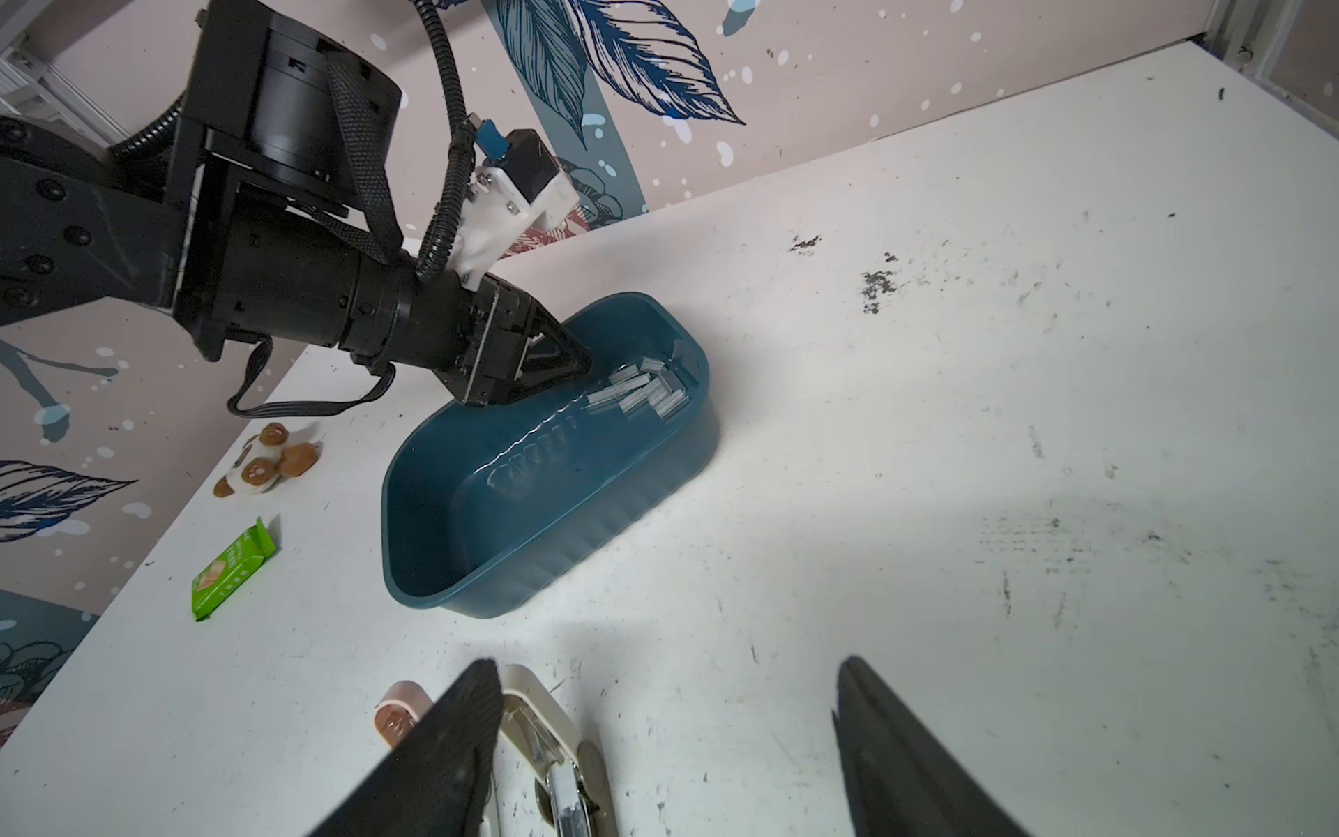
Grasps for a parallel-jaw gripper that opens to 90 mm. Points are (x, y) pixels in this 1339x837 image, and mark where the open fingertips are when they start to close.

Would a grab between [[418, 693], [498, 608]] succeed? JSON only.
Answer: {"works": false, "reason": "finger_hits_object"}

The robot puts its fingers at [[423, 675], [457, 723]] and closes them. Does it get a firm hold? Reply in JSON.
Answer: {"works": true}

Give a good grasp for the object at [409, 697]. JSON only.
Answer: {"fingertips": [[380, 764], [468, 671]]}

